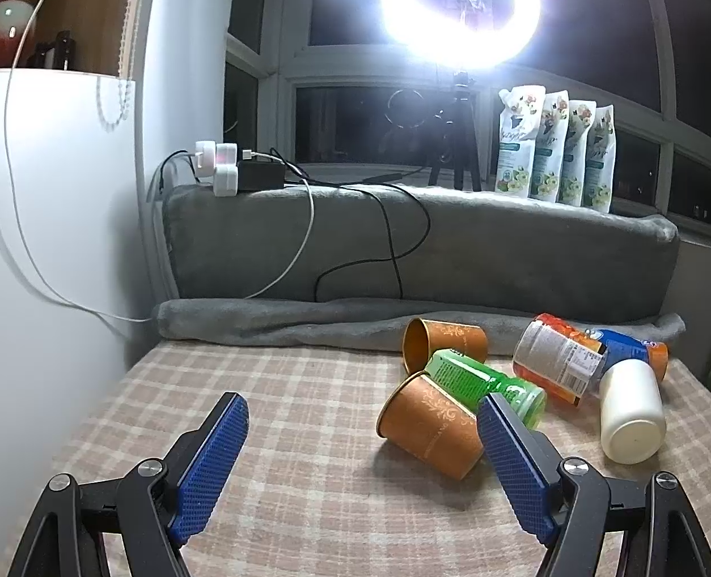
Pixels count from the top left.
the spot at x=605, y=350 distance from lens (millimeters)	287
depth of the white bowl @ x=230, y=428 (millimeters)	not in view
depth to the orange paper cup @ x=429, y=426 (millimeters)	243
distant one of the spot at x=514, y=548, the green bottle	green bottle
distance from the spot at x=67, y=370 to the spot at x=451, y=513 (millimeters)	428
